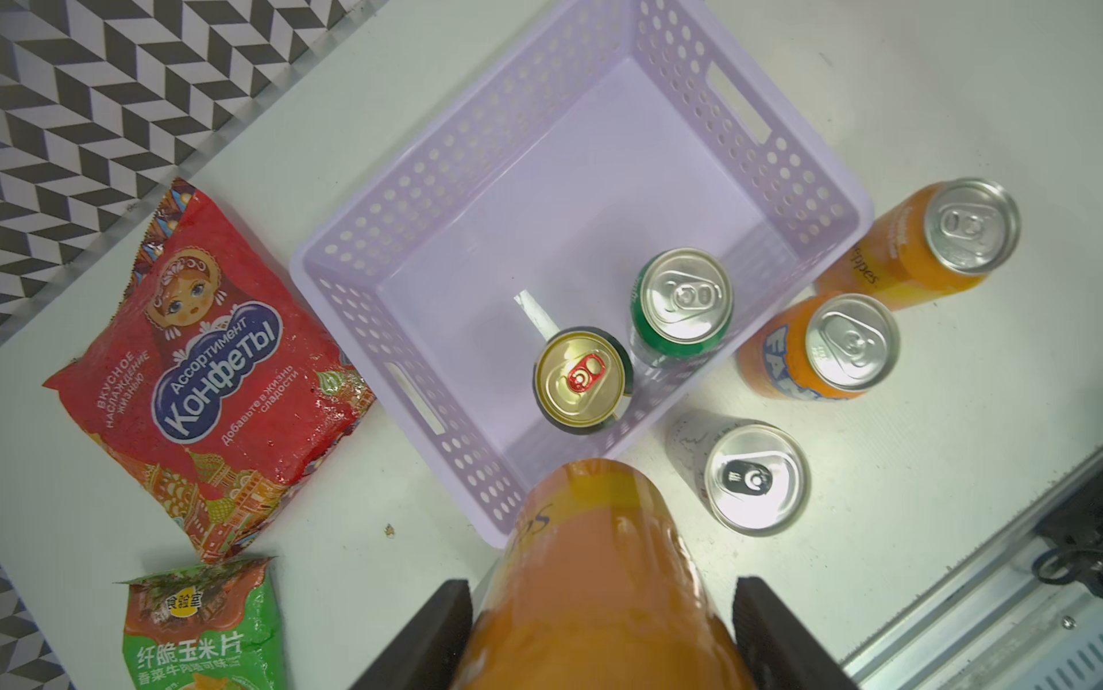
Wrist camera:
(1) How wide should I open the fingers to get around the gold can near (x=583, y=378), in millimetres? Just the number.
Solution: 62
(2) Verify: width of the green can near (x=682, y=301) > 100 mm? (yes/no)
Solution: No
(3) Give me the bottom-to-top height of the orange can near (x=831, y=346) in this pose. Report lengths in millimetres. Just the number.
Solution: 115
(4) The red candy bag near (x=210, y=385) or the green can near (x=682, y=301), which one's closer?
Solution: green can
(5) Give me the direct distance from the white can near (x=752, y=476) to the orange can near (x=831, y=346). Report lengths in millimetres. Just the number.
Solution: 92
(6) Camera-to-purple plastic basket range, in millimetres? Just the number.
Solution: 359
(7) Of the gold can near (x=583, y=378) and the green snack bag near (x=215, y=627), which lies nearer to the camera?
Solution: gold can
